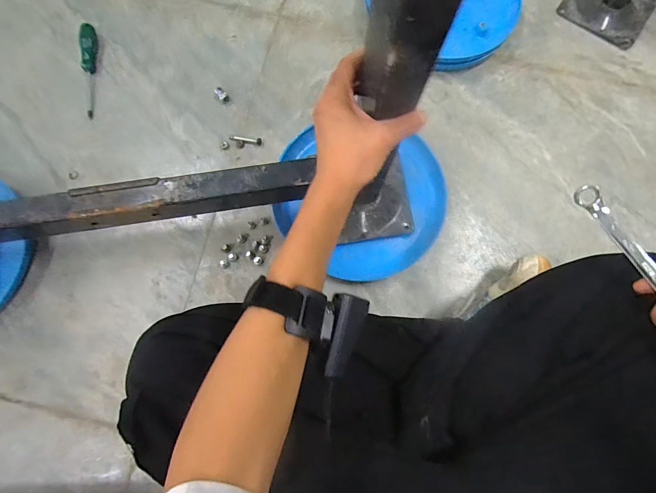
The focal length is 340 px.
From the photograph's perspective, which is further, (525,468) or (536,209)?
(536,209)

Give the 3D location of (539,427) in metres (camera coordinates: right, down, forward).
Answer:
(0.223, 0.190, 0.359)

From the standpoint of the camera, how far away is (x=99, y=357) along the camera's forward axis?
53.7cm

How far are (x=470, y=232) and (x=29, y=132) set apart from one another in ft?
2.728

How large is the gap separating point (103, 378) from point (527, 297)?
24.41 inches

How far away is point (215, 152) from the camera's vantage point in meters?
0.637

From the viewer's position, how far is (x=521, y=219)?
1.981 feet

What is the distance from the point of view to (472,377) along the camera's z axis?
403mm

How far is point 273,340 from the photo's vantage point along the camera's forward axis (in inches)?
9.15

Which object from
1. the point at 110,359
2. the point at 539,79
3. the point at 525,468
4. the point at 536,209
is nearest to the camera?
the point at 525,468

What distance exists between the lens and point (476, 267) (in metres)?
0.575

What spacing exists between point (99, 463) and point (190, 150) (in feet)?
1.716

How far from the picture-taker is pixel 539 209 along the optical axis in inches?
23.82

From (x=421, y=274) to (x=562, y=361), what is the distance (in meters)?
0.243

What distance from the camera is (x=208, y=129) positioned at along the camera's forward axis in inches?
25.67

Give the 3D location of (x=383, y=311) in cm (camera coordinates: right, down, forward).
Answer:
(9.2, 10.7, 56.1)

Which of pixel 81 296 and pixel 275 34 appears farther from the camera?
pixel 275 34

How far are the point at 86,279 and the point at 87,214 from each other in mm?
169

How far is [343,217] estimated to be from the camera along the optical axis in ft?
0.927

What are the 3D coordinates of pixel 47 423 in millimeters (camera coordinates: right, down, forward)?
(-430, 272, 526)

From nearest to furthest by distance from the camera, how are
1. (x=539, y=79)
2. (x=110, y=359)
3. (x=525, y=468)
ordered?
(x=525, y=468) < (x=110, y=359) < (x=539, y=79)

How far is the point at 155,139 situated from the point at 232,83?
0.594 feet

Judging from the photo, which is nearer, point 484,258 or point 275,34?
point 484,258
